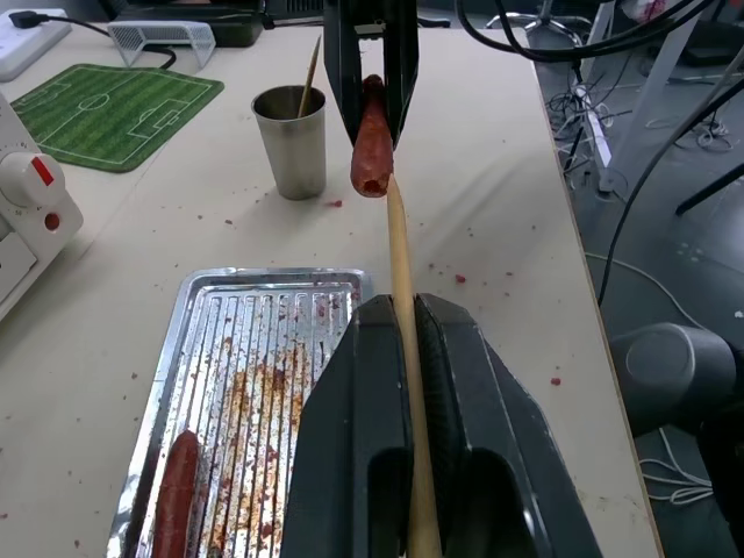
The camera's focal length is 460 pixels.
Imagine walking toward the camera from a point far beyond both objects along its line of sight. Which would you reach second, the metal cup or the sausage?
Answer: the sausage
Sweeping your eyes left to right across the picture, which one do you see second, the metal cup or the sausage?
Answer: the metal cup
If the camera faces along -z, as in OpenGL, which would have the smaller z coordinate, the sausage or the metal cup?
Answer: the metal cup
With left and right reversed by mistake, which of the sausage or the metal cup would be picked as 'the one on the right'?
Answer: the sausage
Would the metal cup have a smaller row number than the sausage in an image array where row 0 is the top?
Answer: yes
